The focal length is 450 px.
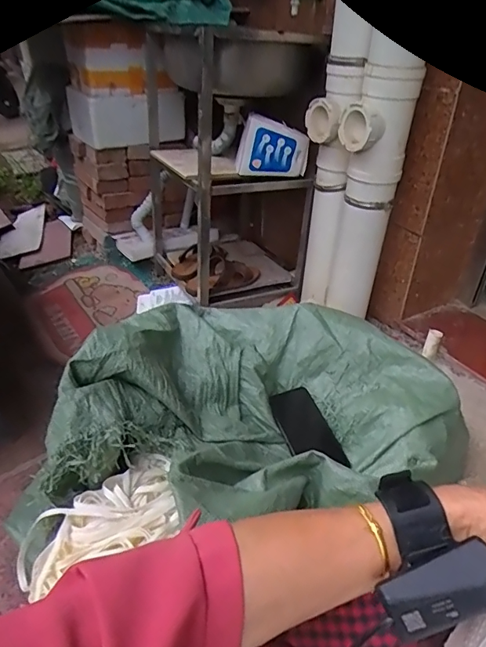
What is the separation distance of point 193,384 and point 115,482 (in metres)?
0.20

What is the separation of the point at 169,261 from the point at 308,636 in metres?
1.28

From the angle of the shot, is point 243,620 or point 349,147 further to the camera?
point 349,147

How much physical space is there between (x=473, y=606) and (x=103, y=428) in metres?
0.41

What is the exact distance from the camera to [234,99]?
1.16m

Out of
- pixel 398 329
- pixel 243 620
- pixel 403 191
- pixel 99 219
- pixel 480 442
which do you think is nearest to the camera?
pixel 243 620

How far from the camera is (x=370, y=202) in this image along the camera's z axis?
1.02 metres

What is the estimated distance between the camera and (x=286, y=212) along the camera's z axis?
1565 millimetres

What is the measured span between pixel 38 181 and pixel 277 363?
2059mm

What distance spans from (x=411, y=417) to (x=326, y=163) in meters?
0.67

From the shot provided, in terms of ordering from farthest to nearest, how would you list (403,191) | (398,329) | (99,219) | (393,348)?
1. (99,219)
2. (398,329)
3. (403,191)
4. (393,348)

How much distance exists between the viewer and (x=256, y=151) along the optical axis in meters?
1.14

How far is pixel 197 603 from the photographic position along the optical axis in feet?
0.82

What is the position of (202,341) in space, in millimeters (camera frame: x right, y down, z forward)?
(-65, 29, 735)

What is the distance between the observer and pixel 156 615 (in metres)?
0.24

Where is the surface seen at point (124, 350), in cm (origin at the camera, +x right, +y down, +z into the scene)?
(-15.5, 3.5, 59.2)

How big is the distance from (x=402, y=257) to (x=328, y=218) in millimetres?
210

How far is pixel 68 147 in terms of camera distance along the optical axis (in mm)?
1565

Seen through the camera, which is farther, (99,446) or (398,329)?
(398,329)

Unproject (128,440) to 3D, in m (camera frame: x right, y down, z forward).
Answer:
(-0.137, 0.140, 0.540)

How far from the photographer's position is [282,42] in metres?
1.02

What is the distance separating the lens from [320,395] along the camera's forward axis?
2.547 feet

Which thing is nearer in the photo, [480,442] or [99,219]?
[480,442]
